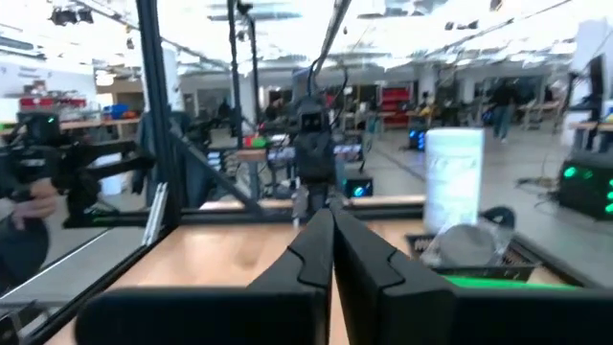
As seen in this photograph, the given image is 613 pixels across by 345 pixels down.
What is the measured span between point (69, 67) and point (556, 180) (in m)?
6.939

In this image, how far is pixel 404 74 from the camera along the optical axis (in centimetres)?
524.5

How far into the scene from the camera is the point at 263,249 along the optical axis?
0.619 metres

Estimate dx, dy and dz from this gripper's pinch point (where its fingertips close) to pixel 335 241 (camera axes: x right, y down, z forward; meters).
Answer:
(-0.002, 0.002, -0.018)

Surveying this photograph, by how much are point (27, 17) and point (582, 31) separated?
25.889 feet

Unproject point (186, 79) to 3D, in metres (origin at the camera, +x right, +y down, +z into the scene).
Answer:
(-1.831, -1.433, 4.778)

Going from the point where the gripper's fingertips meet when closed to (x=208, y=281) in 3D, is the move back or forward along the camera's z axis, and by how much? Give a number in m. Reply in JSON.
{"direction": "forward", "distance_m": 0.405}

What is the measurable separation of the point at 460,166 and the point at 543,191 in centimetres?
426.0

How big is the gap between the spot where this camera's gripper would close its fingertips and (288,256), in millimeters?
41

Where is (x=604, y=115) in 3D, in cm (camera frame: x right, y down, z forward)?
(368.6, -69.4, 379.2)

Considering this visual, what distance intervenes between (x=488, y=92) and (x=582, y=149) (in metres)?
1.996

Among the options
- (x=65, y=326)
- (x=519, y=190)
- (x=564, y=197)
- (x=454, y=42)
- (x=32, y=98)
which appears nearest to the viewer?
(x=65, y=326)

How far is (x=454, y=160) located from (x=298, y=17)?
484.8cm

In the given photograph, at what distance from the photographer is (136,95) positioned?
4945 mm

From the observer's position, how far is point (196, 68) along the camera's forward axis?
15.652ft

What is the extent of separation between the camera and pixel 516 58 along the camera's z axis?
5.274 meters

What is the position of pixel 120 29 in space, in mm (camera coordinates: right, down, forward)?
(-2847, -2199, 4745)

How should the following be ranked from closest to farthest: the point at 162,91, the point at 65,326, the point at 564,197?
the point at 65,326
the point at 162,91
the point at 564,197

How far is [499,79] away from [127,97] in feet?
20.402

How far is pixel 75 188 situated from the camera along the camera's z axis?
76.7 cm

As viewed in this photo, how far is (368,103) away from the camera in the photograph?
521.3cm

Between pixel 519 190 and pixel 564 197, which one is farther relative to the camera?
pixel 519 190

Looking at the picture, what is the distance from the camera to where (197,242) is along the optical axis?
66.6 cm

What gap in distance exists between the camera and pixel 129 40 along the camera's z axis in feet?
15.754

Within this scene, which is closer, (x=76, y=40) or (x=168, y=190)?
(x=168, y=190)

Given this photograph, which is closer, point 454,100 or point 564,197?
point 564,197

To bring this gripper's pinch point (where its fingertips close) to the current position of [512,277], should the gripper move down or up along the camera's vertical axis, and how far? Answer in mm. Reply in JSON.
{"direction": "down", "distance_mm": 124}
